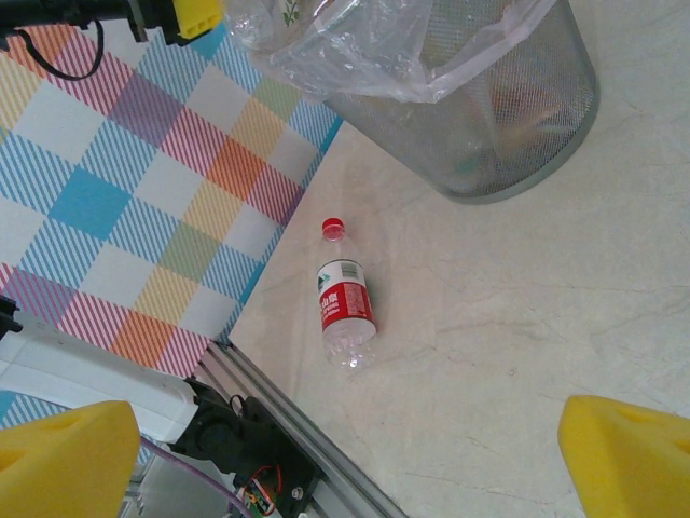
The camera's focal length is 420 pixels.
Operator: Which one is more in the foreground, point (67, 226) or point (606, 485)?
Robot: point (606, 485)
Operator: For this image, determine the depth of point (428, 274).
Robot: 501 mm
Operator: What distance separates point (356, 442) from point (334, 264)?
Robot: 211 mm
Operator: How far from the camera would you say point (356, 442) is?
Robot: 469 mm
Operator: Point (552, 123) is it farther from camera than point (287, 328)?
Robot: no
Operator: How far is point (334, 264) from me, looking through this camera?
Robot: 539 mm
